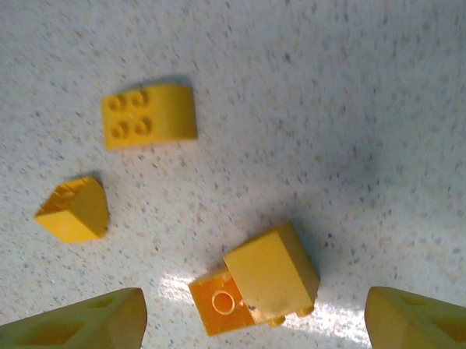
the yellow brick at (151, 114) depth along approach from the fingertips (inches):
4.2
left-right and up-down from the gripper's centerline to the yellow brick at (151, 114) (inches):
2.3 left, 1.3 up
